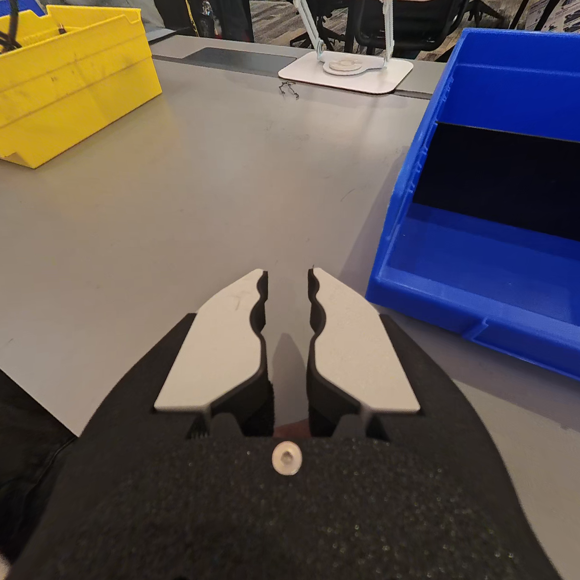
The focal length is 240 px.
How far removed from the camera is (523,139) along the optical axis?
177 mm

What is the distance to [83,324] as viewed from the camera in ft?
0.647

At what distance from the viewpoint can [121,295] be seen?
0.692ft

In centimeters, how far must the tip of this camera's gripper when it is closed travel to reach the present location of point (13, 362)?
22.0

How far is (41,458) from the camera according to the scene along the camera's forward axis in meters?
0.215

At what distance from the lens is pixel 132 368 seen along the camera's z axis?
72 millimetres

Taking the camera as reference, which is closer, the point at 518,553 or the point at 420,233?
the point at 518,553

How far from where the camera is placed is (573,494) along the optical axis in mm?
128

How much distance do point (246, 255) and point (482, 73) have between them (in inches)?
12.30

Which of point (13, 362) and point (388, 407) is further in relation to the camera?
point (13, 362)

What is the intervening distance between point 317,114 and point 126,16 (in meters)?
0.332

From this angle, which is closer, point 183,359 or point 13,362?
point 183,359

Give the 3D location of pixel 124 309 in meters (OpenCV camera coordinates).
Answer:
(-0.138, 0.016, 0.203)

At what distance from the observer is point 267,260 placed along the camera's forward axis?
226 mm

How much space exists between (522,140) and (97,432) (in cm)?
28.5

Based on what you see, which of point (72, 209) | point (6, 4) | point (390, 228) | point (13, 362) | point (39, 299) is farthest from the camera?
point (6, 4)

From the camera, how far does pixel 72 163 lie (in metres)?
0.332

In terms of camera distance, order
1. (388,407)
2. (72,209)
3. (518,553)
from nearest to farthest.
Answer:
1. (518,553)
2. (388,407)
3. (72,209)

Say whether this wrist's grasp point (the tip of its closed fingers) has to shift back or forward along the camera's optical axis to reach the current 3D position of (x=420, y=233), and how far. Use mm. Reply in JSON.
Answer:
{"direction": "forward", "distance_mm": 88}

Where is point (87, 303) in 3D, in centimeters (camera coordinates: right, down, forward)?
(-17.3, 1.2, 20.8)

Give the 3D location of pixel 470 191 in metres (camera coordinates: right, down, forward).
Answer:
(0.163, -0.089, 0.221)

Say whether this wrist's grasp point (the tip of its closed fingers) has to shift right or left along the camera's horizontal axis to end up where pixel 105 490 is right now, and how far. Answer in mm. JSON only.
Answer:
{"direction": "left", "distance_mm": 36}

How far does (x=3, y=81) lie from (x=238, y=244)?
33.2 centimetres

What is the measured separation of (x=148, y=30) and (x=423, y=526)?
3.440 ft

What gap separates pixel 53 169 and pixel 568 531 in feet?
1.878

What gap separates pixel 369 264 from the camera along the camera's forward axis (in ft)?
0.715

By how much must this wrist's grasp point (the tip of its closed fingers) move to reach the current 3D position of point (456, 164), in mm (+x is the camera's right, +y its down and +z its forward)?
(144, -98, 66)
